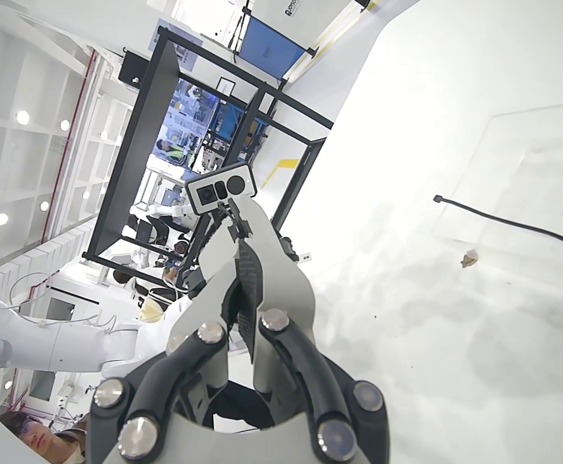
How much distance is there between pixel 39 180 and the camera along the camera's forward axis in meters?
3.425

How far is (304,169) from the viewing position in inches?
48.68

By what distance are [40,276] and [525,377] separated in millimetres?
5049

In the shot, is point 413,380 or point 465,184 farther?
point 465,184

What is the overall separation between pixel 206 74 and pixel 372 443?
389.4 cm

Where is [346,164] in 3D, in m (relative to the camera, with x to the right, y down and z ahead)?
(0.104, -0.108, 0.472)

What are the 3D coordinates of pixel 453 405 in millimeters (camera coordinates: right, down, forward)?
(113, 115, 183)

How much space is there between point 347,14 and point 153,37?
220.7 cm

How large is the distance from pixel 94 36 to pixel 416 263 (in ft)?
12.238

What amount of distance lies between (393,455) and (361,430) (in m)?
0.193

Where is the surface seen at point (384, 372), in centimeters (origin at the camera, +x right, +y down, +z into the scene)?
(8.7, 12.4, 24.0)

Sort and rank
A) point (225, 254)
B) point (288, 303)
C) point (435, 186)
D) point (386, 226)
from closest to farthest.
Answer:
point (288, 303) → point (225, 254) → point (435, 186) → point (386, 226)

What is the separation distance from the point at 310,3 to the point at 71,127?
357.9cm

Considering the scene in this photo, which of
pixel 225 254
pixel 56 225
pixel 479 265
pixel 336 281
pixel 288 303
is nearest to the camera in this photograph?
pixel 288 303

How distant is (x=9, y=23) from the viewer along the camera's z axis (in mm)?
2231

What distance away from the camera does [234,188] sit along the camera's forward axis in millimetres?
261

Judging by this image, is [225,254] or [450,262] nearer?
[225,254]

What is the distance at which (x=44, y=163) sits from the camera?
3.446 meters

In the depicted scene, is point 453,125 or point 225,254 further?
point 453,125

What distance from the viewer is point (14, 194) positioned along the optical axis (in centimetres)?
303.8

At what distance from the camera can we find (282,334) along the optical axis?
3.15 inches

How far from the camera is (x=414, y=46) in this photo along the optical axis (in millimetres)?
426

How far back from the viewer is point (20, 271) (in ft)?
10.209
